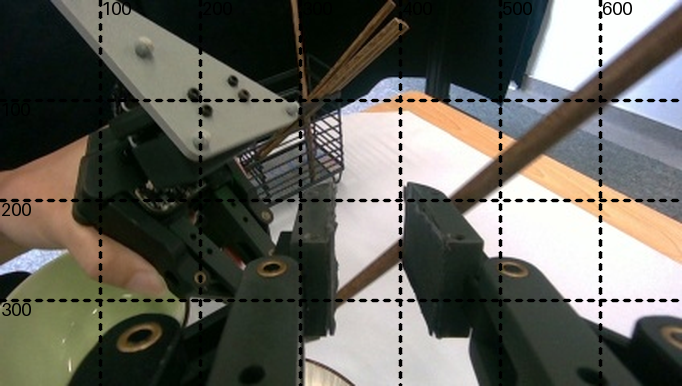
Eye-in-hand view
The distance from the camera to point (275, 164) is 47.1 centimeters.
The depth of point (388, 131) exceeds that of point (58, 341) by 26.1 centimeters.
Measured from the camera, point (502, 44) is 129.4 centimeters away.
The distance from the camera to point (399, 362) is 28.2 centimeters.
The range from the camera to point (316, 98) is 35.8 centimeters.
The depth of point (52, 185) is 16.3 centimeters.
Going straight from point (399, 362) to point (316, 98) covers 25.7 centimeters.
